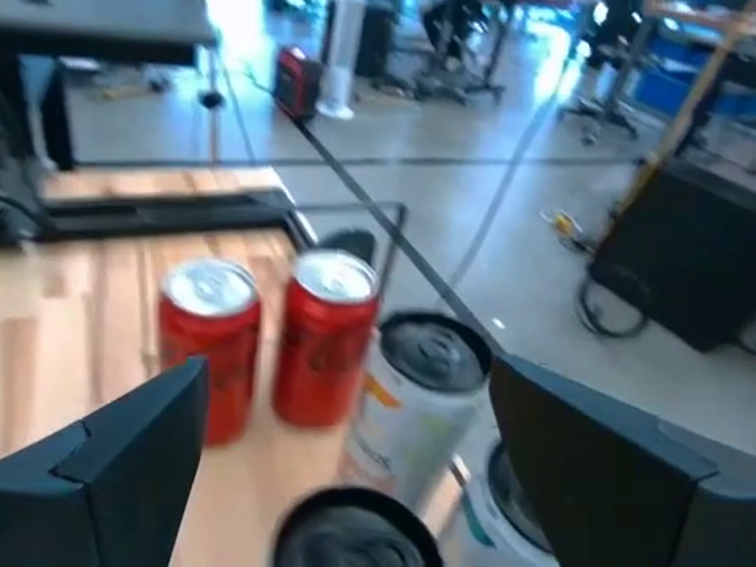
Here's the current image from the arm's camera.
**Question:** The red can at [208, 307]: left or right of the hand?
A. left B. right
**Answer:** A

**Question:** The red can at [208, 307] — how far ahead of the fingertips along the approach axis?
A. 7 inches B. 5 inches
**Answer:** A

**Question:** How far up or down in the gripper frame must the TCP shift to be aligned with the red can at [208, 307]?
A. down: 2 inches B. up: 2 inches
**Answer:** A

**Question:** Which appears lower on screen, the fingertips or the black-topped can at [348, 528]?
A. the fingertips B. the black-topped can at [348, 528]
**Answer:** B

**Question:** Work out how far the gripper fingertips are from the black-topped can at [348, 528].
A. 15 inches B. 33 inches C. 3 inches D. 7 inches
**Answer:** C

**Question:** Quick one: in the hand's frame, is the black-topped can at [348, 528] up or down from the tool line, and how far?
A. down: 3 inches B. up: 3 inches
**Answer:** A

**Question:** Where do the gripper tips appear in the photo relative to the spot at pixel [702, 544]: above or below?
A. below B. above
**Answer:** B

